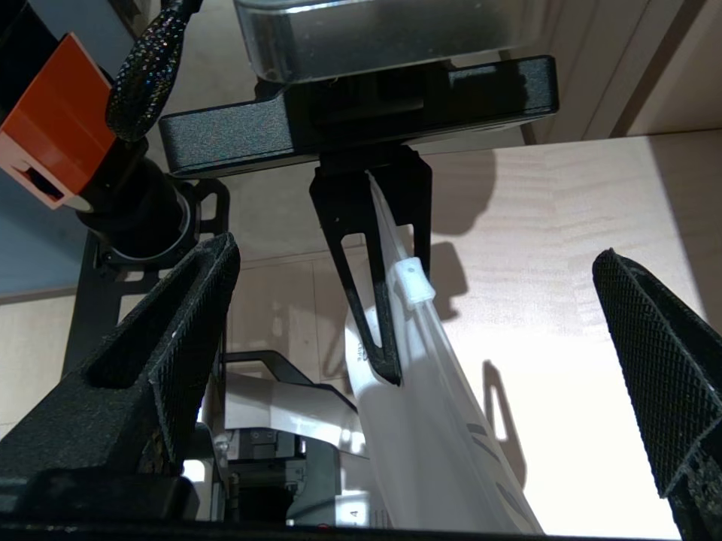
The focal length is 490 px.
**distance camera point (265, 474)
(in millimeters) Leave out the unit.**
846

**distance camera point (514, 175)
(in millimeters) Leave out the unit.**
356

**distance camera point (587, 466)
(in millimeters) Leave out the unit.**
275

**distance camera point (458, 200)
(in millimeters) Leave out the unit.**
353

